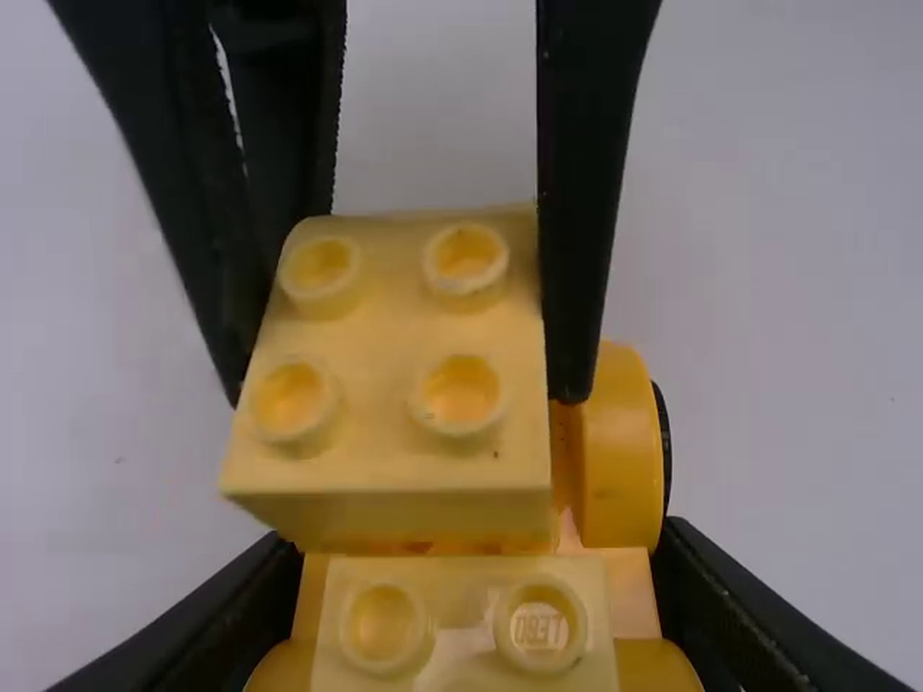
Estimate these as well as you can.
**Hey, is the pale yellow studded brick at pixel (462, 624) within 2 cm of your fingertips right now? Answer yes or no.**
no

